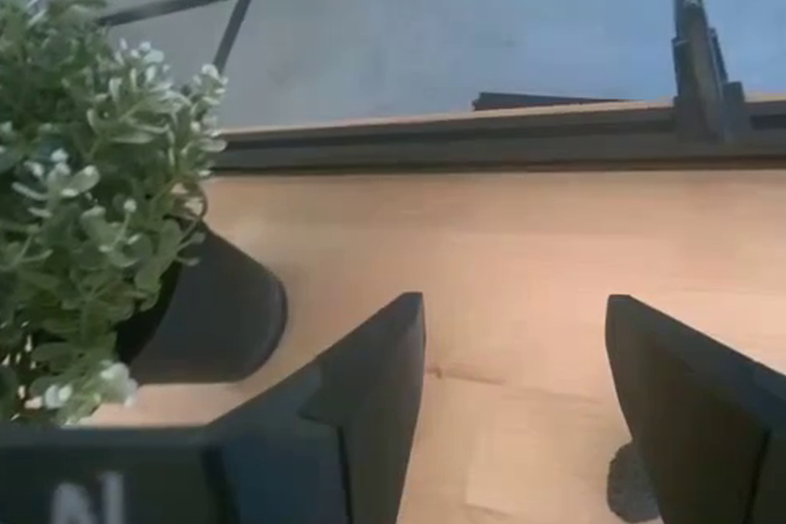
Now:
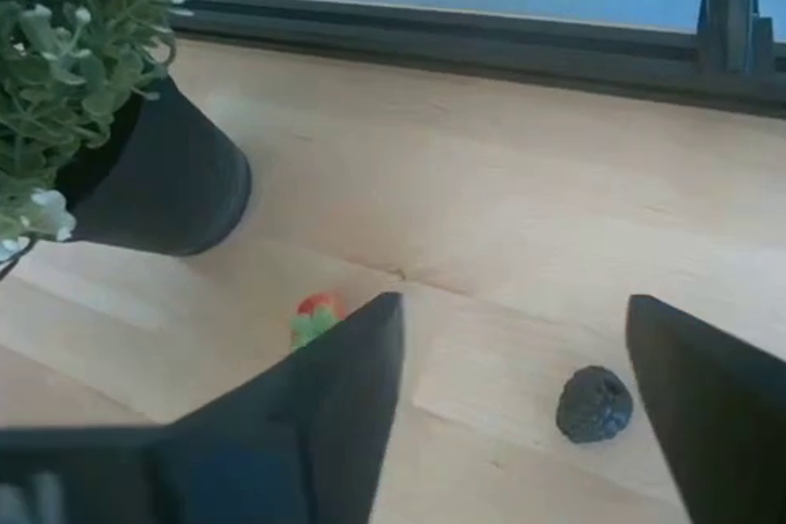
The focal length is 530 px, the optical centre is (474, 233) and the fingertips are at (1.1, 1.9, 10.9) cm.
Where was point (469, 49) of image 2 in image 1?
[468, 150]
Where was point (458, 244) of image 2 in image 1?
[485, 335]
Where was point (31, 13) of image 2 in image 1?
[89, 213]
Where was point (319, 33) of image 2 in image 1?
[332, 155]
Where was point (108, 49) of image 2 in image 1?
[151, 224]
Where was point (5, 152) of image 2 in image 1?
[74, 329]
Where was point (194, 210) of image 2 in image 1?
[237, 337]
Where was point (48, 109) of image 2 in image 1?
[106, 287]
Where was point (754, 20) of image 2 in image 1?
[723, 87]
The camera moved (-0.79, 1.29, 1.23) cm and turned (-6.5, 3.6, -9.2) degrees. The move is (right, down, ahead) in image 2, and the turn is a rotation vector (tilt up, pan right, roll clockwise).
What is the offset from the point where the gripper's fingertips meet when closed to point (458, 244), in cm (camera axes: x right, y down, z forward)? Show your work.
Match in image 1: (485, 335)
Lens distortion: small
Without the rotation = (485, 335) rotated by (6.5, -3.6, 9.2) degrees = (440, 272)
Parallax in y = 272 - 244 = 28 px
Pixels from centre = 272 - 233 = 39 px
Depth = (focal length * move down - pixels from centre * move ahead) / parallax = (530 * 1.29 - 39 * 1.23) / 28 = (683.7 - 47.97) / 28 = 635.73 / 28 = 22.7 cm
Right of the camera = (x - centre x) * depth / focal length = (458 - 474) * 22.7 / 530 = -0.7 cm
Down from the camera = (y - centre y) * depth / focal length = (244 - 233) * 22.7 / 530 = 0.5 cm
From the fingertips = (right, down, depth) - fingertips = (-0.7, 0.5, 22.7) - (1.1, 1.9, 10.9) = (-1.8, -1.4, 11.8) cm
If I closed now, would that point be between the fingertips? no
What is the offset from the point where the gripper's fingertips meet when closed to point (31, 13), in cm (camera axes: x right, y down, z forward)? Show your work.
Match in image 1: (89, 213)
Lens distortion: small
Without the rotation = (89, 213) rotated by (6.5, -3.6, 9.2) degrees = (42, 81)
Parallax in y = 81 - 13 = 68 px
Pixels from centre = 81 - 233 = -152 px
Depth = (focal length * move down - pixels from centre * move ahead) / parallax = (530 * 1.29 - (-152) * 1.23) / 68 = (683.7 - (-186.96)) / 68 = 870.66 / 68 = 12.8 cm
Right of the camera = (x - centre x) * depth / focal length = (31 - 474) * 12.8 / 530 = -10.7 cm
Down from the camera = (y - centre y) * depth / focal length = (13 - 233) * 12.8 / 530 = -5.3 cm
From the fingertips = (right, down, depth) - fingertips = (-10.7, -5.3, 12.8) - (1.1, 1.9, 10.9) = (-11.8, -7.2, 1.9) cm
If I closed now, would that point be between the fingertips? no
